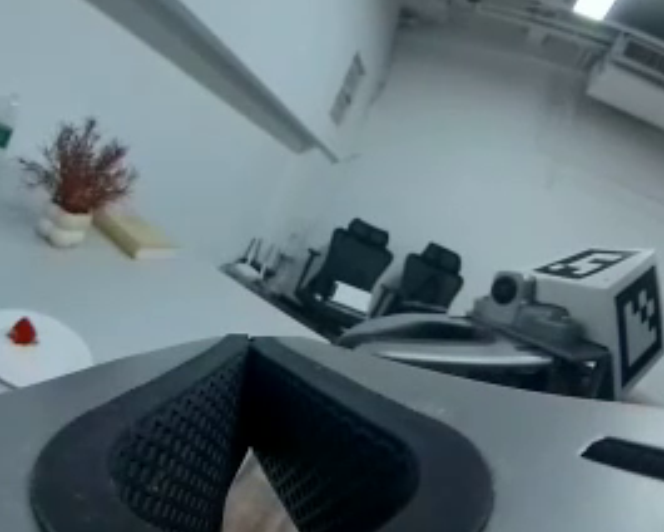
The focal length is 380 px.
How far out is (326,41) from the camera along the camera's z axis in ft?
6.682

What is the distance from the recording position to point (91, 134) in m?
0.684

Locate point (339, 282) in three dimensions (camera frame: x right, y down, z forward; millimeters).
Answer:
(58, 123, 2945)

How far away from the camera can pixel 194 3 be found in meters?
0.995

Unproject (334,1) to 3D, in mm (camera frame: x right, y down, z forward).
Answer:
(82, -1511, 1870)

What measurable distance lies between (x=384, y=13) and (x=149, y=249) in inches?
113.52

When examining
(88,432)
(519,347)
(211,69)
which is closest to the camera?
(88,432)

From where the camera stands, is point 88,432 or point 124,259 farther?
point 124,259

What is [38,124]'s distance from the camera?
2.865 feet

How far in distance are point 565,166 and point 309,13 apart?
2622 mm

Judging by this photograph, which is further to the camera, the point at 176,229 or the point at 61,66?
the point at 176,229

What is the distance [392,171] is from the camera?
3413mm

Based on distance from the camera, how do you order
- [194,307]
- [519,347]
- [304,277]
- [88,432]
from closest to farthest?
[88,432] → [519,347] → [194,307] → [304,277]

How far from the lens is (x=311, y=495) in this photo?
0.316 ft

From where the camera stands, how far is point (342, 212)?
11.516ft

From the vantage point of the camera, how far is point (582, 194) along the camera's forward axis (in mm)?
3121

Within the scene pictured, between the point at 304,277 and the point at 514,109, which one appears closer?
the point at 304,277

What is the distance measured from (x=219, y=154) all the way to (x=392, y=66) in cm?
229.7

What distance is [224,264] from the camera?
2684 mm

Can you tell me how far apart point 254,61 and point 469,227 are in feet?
8.021

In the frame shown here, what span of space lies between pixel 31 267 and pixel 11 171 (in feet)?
1.718

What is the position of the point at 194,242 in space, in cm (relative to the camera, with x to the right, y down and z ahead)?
(-80.1, -11.7, 214.6)

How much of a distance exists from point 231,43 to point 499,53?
9.617 feet
